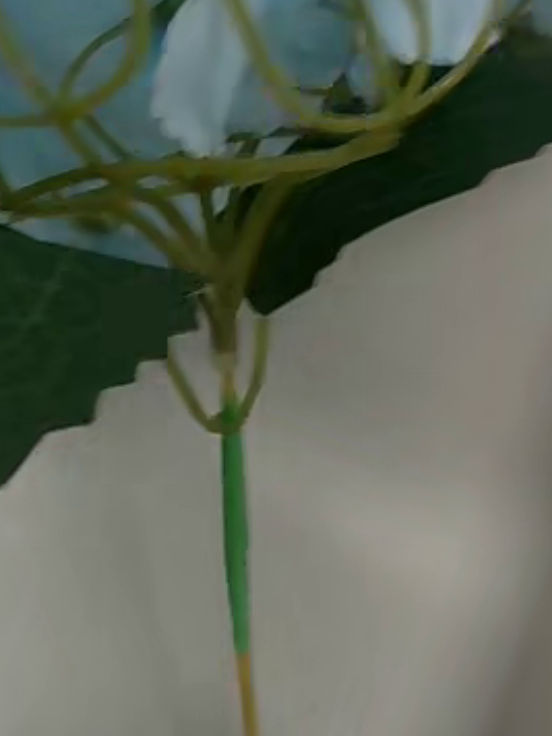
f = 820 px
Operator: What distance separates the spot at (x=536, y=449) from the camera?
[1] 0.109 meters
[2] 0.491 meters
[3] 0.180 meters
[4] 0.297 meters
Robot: 3
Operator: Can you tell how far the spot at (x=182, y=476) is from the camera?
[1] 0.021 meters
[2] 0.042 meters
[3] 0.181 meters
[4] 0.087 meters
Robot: 3
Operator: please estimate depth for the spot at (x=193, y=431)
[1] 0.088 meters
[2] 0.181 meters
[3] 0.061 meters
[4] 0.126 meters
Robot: 2
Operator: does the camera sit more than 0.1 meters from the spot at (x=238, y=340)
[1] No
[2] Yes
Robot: 2
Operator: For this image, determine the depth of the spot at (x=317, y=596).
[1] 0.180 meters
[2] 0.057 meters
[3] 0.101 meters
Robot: 1
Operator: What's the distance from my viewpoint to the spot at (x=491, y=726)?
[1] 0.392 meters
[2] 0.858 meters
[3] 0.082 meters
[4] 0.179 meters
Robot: 4
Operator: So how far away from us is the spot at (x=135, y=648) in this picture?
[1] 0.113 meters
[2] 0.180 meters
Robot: 2
